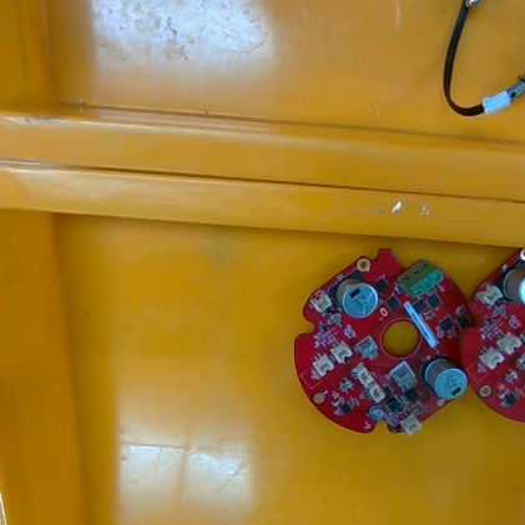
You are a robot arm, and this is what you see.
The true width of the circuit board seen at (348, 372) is 8.0 centimeters.
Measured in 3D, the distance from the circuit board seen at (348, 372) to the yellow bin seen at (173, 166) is 13.1 centimeters.
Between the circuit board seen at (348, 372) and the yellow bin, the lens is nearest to the yellow bin.
